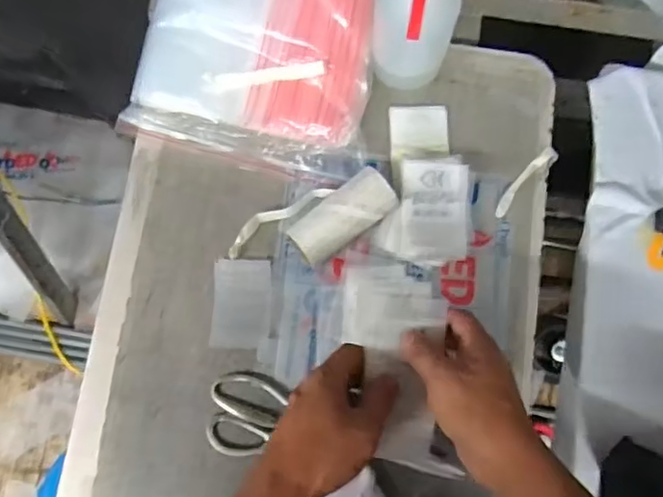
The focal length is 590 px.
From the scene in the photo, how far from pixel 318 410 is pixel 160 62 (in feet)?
1.20

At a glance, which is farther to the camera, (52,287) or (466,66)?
(52,287)

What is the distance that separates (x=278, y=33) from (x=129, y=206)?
218mm

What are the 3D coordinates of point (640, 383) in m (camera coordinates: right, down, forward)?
(0.289, 0.127, 0.534)

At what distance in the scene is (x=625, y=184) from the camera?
0.57 metres

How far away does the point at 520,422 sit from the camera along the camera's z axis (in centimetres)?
37.4

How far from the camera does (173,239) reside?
570 mm

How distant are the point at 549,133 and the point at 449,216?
141 millimetres

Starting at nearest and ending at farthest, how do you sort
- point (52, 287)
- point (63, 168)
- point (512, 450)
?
point (512, 450)
point (52, 287)
point (63, 168)

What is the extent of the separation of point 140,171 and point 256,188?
11.5 centimetres

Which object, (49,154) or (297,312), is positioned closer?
(297,312)

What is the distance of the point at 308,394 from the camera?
0.41m

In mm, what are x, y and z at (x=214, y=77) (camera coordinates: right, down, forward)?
(-109, -160, 553)

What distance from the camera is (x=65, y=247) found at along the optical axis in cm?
144.7

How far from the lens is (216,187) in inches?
22.62

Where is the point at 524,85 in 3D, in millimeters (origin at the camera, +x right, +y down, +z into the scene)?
(198, -168, 591)

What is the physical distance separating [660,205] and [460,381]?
31.2 cm

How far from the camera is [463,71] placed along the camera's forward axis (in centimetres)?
58.9

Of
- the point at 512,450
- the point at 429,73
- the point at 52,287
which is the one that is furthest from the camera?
the point at 52,287

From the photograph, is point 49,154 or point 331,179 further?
point 49,154

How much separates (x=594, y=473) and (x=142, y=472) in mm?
406

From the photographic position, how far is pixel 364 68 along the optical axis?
557mm

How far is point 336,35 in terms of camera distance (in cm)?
55.1
